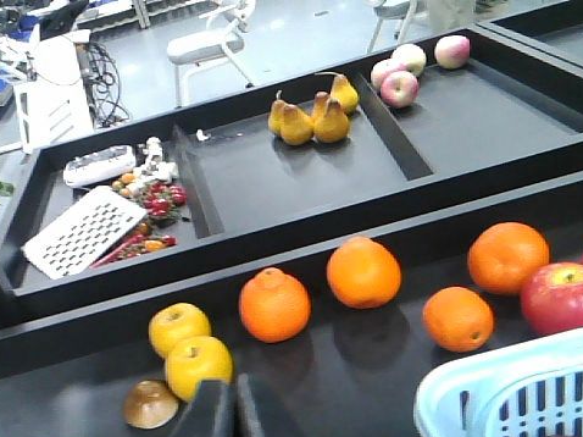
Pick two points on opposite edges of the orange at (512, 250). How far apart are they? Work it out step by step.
Physical size: about 9.3 cm
Edge pixels: (478, 286), (533, 229)
Size in the image = sqrt((533 - 478)^2 + (286 - 229)^2) = 79 px
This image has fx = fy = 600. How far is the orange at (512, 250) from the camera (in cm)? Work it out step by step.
Distance = focal length * physical size / size in the image = 600 * 9.3 / 79 = 70.6 cm
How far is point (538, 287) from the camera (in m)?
0.664
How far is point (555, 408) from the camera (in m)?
0.523
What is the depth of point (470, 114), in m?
1.248
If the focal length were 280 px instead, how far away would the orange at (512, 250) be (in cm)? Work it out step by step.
Distance = focal length * physical size / size in the image = 280 * 9.3 / 79 = 33.0 cm
